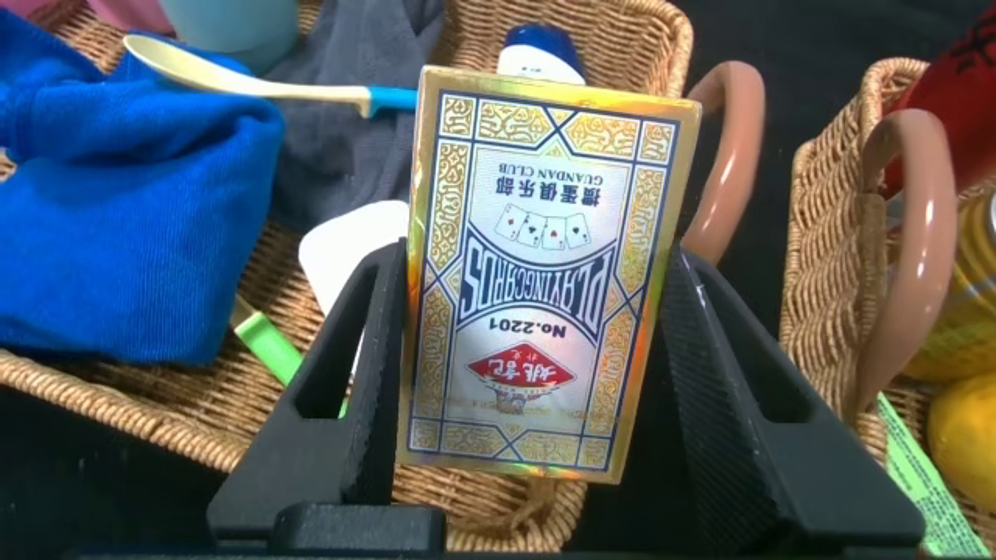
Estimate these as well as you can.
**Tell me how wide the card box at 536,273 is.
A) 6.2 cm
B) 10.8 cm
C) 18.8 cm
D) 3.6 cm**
A

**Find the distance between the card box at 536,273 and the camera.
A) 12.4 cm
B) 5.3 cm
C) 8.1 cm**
A

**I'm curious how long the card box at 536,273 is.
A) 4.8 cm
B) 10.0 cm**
B

